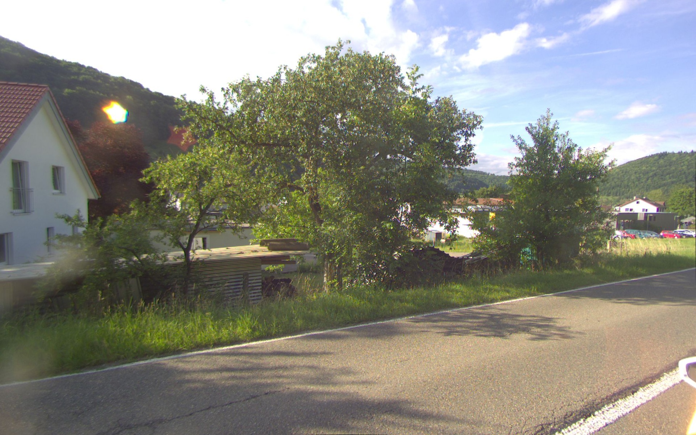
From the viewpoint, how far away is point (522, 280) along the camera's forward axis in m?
8.42

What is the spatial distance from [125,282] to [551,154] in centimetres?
1291

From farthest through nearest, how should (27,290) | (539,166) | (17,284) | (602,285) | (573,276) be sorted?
(539,166)
(573,276)
(602,285)
(17,284)
(27,290)

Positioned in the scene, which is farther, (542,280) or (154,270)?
(542,280)

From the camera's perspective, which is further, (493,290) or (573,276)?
(573,276)

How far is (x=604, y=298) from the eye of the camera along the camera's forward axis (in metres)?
6.92

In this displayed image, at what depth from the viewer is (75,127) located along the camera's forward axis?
2563 cm

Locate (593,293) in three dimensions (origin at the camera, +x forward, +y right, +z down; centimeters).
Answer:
(749, 510, 147)

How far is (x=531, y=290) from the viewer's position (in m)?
7.75

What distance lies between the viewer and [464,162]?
13.1 meters

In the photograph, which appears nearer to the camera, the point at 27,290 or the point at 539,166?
the point at 27,290

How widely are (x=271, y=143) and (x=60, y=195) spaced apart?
49.2 ft

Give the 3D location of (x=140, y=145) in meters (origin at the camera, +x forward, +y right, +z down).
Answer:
(29.83, -17.55, -5.98)

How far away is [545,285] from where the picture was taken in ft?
26.8

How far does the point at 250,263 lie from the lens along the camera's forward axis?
816cm

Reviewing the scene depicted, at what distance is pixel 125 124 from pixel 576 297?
32.2 metres

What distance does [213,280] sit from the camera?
7.85m

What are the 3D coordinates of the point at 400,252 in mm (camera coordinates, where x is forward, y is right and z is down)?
(8367, 1174, 732)

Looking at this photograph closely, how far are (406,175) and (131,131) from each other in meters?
28.0

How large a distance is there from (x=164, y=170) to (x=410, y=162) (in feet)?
16.0

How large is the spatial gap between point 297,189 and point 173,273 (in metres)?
6.52

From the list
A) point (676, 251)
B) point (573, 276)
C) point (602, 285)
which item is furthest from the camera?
point (676, 251)

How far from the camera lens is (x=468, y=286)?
296 inches
